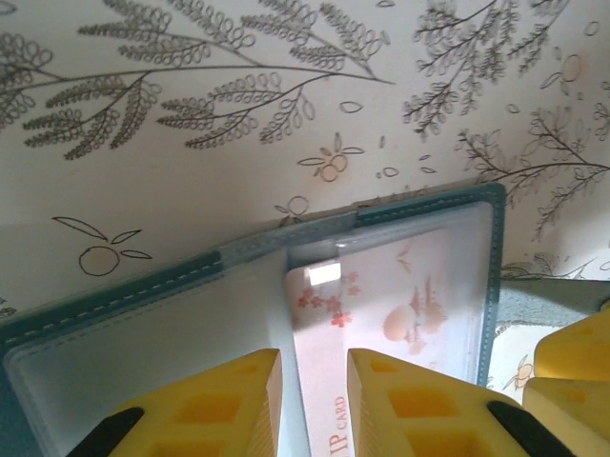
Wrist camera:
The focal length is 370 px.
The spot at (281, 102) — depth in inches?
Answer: 3.7 in, roughly.
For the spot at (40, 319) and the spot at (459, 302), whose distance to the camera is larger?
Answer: It would be the spot at (459, 302).
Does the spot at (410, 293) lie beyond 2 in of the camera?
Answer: Yes
